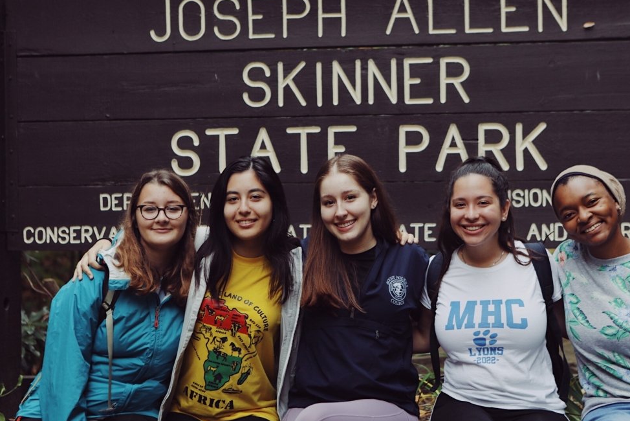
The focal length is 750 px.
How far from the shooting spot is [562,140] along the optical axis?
4227 mm

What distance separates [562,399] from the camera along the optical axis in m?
3.21

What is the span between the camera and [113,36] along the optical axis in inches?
175

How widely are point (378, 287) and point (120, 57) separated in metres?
2.22

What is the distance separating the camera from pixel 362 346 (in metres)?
3.18

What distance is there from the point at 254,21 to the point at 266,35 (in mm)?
105

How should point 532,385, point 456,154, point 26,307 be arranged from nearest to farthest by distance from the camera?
point 532,385, point 456,154, point 26,307

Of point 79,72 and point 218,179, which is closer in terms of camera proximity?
point 218,179

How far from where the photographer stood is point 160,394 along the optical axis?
332 centimetres

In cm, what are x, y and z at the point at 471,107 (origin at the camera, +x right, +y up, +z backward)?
(90, 59, -428)

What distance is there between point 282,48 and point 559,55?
1589 mm

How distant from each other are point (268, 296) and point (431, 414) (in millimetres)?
872

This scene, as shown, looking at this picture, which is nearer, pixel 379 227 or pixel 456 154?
pixel 379 227

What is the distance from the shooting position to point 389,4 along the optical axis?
4.31 m

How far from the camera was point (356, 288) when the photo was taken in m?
3.28

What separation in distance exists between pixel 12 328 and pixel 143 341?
169 cm

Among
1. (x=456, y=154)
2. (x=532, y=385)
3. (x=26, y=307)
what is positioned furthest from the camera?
(x=26, y=307)

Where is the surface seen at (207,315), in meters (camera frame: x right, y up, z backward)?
(-0.47, -0.46, -3.30)

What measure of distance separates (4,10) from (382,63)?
2260 millimetres

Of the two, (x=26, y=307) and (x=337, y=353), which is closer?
(x=337, y=353)

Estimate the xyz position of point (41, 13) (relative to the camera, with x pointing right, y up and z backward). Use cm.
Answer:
(-162, 116, -447)

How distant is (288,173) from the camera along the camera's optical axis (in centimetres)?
439

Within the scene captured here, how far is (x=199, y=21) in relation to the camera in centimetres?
441
